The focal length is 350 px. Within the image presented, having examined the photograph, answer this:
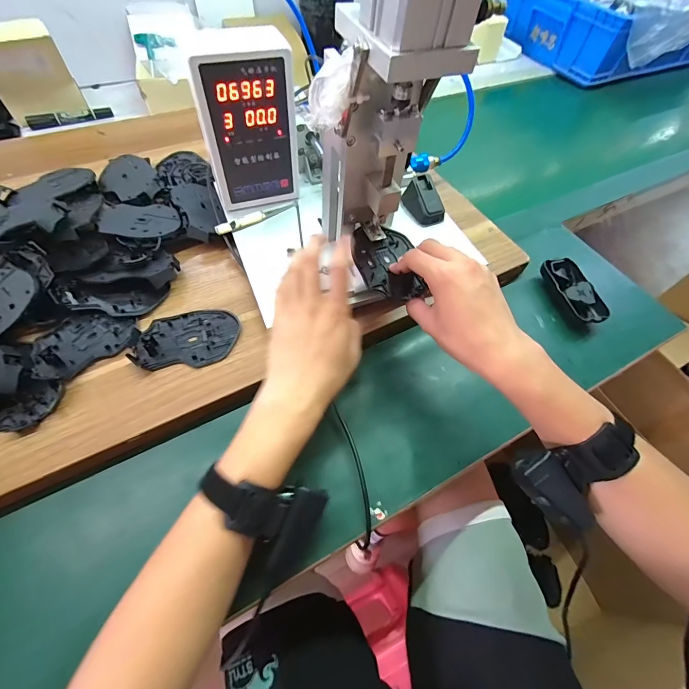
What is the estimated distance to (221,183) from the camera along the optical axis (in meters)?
0.451

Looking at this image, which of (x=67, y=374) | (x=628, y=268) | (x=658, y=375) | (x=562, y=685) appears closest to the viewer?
(x=67, y=374)

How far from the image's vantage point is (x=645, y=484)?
27.7 cm

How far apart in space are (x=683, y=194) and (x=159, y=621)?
4.141 feet

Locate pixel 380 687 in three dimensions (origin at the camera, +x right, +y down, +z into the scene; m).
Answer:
(0.048, 0.454, 0.466)

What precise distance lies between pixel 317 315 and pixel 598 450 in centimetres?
25.4

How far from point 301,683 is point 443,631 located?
0.198 m

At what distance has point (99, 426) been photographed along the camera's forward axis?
1.138 feet

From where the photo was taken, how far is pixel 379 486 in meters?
0.360

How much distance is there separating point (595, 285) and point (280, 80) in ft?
1.587

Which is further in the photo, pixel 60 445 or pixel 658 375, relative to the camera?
pixel 658 375

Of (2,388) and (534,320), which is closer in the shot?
(2,388)

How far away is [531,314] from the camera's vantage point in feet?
1.632

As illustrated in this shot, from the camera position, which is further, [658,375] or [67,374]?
[658,375]

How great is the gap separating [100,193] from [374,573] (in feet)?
3.345

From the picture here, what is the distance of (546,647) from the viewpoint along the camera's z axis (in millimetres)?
441

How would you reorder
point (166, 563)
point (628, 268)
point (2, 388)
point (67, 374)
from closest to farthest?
point (166, 563) → point (2, 388) → point (67, 374) → point (628, 268)

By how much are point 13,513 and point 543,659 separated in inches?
24.00

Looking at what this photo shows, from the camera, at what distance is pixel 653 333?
18.83 inches

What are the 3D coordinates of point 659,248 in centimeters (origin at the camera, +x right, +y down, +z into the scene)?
(86.5, -26.4, 96.7)

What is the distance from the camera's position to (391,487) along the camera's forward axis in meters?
0.363

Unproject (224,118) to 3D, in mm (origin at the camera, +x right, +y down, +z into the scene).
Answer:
(-135, -253, 394)

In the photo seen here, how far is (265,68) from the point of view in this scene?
1.211 ft
